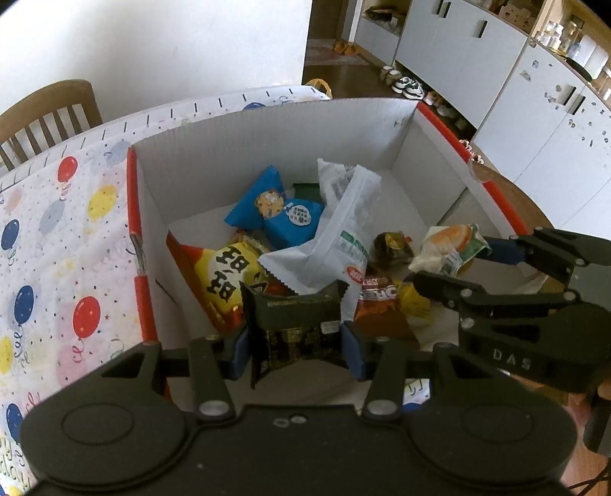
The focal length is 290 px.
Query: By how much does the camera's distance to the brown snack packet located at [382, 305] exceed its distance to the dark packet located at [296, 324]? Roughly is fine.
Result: 53 mm
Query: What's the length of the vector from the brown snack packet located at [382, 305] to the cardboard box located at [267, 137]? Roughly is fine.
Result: 166 mm
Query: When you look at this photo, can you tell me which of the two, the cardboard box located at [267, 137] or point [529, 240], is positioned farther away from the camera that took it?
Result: The cardboard box located at [267, 137]
